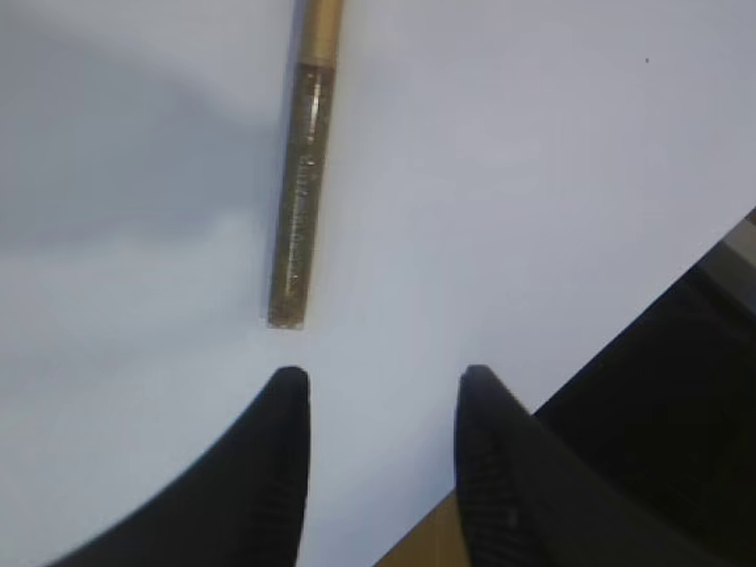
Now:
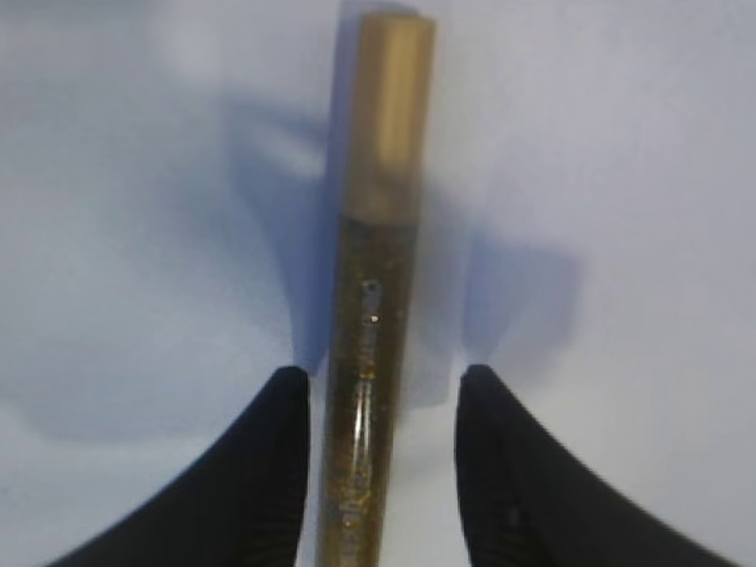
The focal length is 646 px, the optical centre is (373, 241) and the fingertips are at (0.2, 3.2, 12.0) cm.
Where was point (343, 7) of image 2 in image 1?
out of view
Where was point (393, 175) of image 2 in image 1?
[325, 40]
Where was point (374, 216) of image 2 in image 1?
[315, 60]
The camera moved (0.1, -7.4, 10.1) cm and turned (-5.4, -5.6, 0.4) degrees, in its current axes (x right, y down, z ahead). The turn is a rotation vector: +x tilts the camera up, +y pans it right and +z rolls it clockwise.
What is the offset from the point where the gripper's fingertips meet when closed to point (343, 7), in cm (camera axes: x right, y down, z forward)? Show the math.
In image 1: out of view, so can't triangulate
Depth by eye ~ 10.3 cm
Right of the camera = (x - centre x) * depth / focal length = (343 - 373) * 10.3 / 646 = -0.5 cm
Down from the camera = (y - centre y) * depth / focal length = (7 - 241) * 10.3 / 646 = -3.7 cm
From the fingertips = (right, down, depth) - fingertips = (-0.5, -3.7, 10.3) - (0.2, 3.2, 12.0) = (-0.7, -6.9, -1.7) cm
Is that point where the fingertips would close? no
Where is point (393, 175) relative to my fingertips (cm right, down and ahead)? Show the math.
In image 1: (325, 40)
Lens distortion: small
Corrected for the turn = (325, 40) rotated by (5.4, 5.6, -0.4) degrees = (386, -28)
Parallax in y = -28 - 175 = -203 px
Pixels from centre = -28 - 241 = -269 px
Depth = (focal length * move down - pixels from centre * move ahead) / parallax = (646 * (-7.4) - (-269) * 10.1) / (-203) = (-4780.4 - (-2716.9)) / (-203) = -2063.5 / (-203) = 10.2 cm
Right of the camera = (x - centre x) * depth / focal length = (393 - 373) * 10.2 / 646 = 0.3 cm
Down from the camera = (y - centre y) * depth / focal length = (175 - 241) * 10.2 / 646 = -1.0 cm
From the fingertips = (right, down, depth) - fingertips = (0.3, -1.0, 10.2) - (0.2, 3.2, 12.0) = (0.1, -4.2, -1.8) cm
Is that point where the fingertips would close? no
